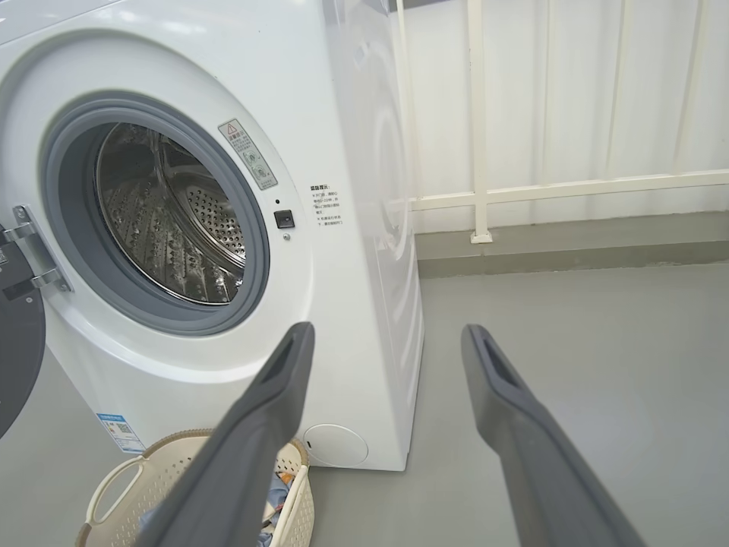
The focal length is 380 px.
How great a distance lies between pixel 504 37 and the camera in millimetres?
979

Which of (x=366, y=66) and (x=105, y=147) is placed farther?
(x=105, y=147)

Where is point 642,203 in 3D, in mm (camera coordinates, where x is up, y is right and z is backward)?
(224, 891, -1155)

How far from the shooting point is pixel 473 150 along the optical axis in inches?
42.02

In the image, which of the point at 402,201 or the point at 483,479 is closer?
the point at 483,479

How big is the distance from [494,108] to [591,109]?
0.261m

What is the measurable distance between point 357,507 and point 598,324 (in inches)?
26.18

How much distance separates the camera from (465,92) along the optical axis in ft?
3.417

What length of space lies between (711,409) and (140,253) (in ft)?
3.193

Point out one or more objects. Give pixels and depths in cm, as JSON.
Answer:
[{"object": "white railing", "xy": [613, 183], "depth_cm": 104.0}]

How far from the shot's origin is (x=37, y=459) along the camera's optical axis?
756mm

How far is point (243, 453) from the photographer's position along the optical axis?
0.213 ft

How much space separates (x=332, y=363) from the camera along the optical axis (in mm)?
488

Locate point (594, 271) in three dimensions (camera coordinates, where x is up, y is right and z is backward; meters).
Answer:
(0.004, 0.666, -1.056)

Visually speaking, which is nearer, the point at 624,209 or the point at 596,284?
the point at 596,284

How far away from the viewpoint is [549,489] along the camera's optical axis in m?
0.060

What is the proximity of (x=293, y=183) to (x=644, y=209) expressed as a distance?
49.21 inches

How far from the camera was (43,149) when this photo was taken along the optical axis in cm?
44.7
